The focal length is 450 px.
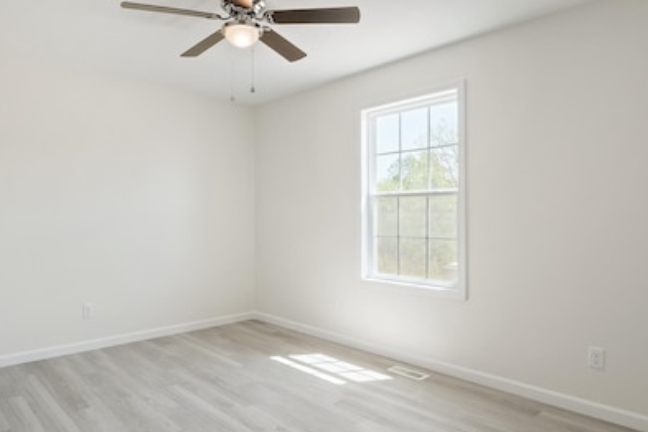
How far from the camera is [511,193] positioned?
346 cm

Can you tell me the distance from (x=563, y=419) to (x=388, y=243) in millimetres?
1872

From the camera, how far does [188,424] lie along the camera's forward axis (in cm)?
271

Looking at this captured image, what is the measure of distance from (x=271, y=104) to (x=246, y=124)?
0.41m

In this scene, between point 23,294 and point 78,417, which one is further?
point 23,294

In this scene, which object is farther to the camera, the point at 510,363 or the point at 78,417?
the point at 510,363

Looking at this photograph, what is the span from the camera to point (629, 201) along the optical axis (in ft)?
9.81

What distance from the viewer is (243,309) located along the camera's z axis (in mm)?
5412

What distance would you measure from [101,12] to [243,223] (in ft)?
9.87

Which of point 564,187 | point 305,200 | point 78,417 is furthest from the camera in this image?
point 305,200

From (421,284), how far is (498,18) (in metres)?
2.13

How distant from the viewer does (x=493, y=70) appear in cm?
353

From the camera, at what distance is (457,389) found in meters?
3.46

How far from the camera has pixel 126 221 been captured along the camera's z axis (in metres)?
4.32

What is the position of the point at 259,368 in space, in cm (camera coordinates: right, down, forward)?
(-56, 129, 375)

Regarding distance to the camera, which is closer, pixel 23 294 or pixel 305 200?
pixel 23 294

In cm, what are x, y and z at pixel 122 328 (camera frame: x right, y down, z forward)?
(-203, 113, 427)

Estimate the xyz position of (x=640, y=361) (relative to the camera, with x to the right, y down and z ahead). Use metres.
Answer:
(1.85, 0.87, 2.96)

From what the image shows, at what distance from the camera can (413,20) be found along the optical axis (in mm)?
3240

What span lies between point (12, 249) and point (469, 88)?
4.00 meters

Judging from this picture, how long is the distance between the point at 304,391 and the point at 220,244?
7.69 ft

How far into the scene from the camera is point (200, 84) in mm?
4531

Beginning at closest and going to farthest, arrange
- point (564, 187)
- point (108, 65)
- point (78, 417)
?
point (78, 417), point (564, 187), point (108, 65)
